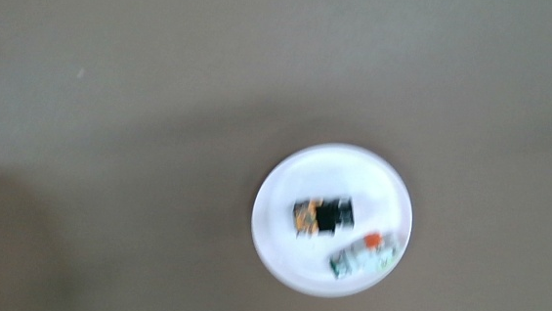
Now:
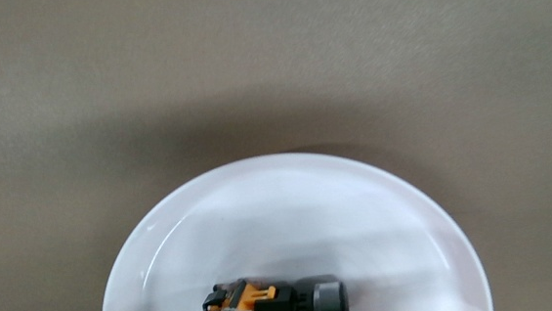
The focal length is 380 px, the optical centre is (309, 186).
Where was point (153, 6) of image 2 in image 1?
[276, 87]
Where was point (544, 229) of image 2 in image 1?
[436, 177]
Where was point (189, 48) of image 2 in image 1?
[289, 103]
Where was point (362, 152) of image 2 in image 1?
[359, 144]
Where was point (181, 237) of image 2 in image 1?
[283, 179]
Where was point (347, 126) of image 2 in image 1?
[352, 134]
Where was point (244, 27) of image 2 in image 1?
[312, 95]
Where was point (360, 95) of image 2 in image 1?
[358, 121]
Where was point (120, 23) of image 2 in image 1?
[263, 94]
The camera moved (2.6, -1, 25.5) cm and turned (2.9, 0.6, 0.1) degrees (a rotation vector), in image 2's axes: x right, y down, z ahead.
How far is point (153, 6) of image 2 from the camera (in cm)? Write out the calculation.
In image 1: (276, 87)
Lens distortion: small
Without the rotation = (276, 87) rotated by (-2.9, -0.6, -0.1) degrees = (272, 107)
Parallax in x = 272 − 153 = 119 px
Pixels from centre = 272 − 309 = -37 px
Depth = (focal length × move right − pixels from centre × move ahead) ÷ parallax = (380 × 2.6 − (-37) × 25.5) ÷ 119 = (988 − (-943.5)) ÷ 119 = 1931.5 ÷ 119 = 16.2 cm
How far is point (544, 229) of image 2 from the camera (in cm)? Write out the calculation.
In image 1: (436, 177)
Lens distortion: small
Without the rotation = (436, 177) rotated by (-2.9, -0.6, -0.1) degrees = (432, 196)
Parallax in x = 432 − 544 = -112 px
Pixels from centre = 432 − 309 = 123 px
Depth = (focal length × move right − pixels from centre × move ahead) ÷ parallax = (380 × 2.6 − 123 × 25.5) ÷ (-112) = (988 − 3136.5) ÷ (-112) = -2148.5 ÷ (-112) = 19.2 cm
